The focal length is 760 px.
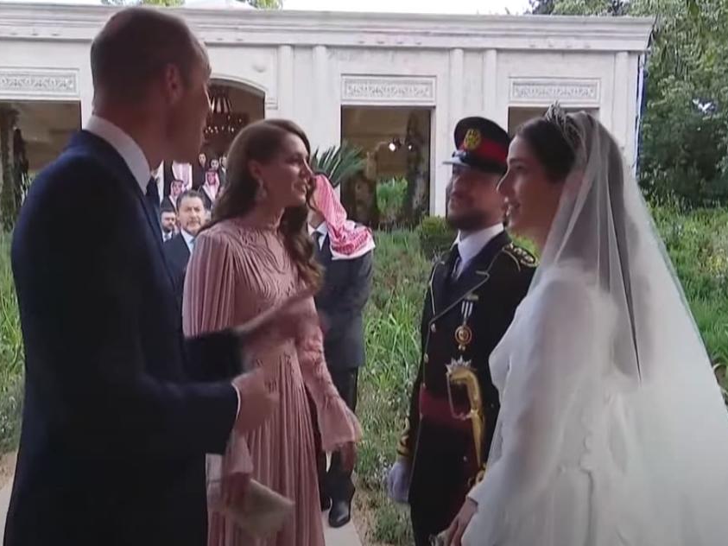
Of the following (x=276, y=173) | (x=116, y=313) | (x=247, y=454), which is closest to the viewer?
(x=116, y=313)

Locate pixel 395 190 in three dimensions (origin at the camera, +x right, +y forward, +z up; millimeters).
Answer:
(129, 3078, 332)

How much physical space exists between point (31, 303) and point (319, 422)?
3.07ft

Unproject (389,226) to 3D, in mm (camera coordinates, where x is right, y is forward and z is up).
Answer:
(100, 3052, 185)

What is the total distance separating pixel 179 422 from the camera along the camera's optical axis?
0.81m

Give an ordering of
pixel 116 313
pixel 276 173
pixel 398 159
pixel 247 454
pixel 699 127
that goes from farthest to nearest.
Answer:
1. pixel 398 159
2. pixel 699 127
3. pixel 276 173
4. pixel 247 454
5. pixel 116 313

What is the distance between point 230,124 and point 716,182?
1.75m

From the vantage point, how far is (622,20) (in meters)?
2.78

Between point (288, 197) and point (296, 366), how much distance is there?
13.7 inches

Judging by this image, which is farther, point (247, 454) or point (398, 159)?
point (398, 159)

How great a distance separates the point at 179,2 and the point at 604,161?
2.32m

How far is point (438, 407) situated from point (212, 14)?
1.82m

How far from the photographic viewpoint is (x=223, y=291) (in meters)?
1.41

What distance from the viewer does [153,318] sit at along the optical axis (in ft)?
2.77

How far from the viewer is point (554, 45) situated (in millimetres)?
2810

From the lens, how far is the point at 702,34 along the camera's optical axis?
2550 mm

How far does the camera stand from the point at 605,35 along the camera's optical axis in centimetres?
273

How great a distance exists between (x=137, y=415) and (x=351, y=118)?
7.88ft

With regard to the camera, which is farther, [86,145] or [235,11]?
[235,11]

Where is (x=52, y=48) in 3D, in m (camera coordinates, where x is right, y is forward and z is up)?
(-1.05, 2.58, 0.76)

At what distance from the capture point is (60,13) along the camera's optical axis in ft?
8.33

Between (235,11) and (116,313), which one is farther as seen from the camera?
(235,11)

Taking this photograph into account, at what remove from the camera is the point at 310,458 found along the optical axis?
1.54 meters
